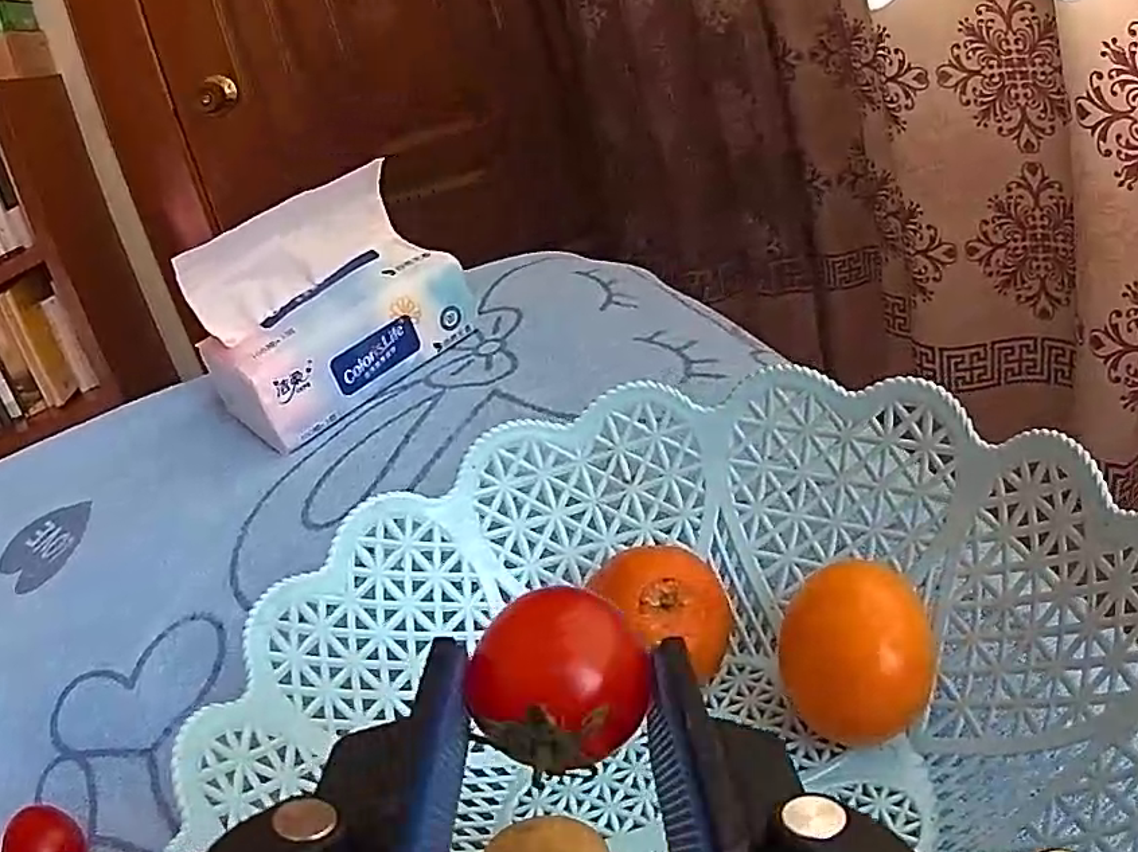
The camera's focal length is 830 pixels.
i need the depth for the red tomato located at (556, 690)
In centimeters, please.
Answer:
10.8 centimetres
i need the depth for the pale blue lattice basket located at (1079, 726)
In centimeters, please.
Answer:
14.1 centimetres
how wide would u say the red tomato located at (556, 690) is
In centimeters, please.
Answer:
2.5 centimetres
